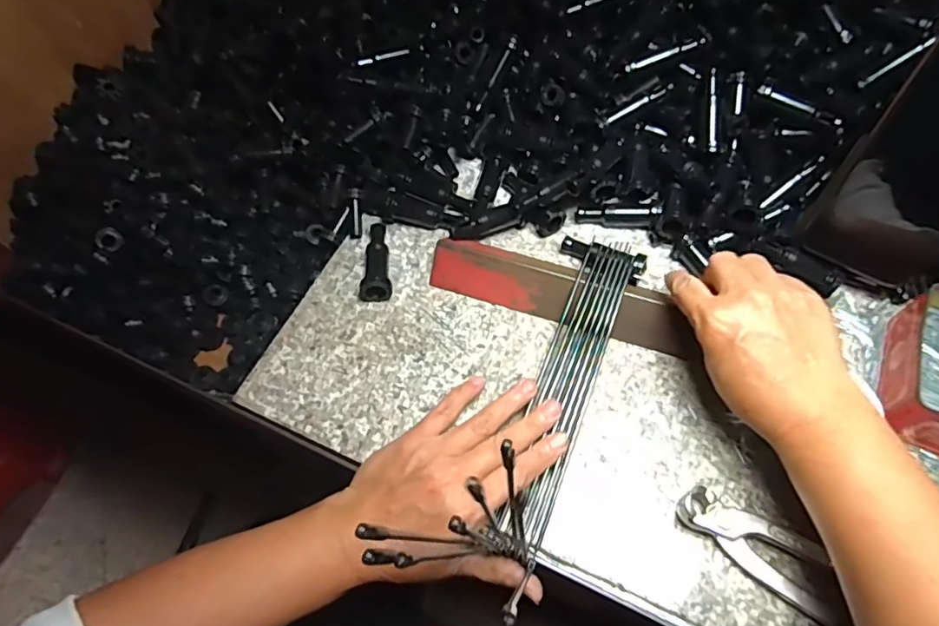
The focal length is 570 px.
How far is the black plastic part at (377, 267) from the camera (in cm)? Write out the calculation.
Opposite edges: (375, 223), (375, 302)
Actual span ~ 6.2 cm
Apparent span = 302 - 223 = 79 px
Depth = focal length * actual span / apparent span = 570 * 6.2 / 79 = 44.7 cm
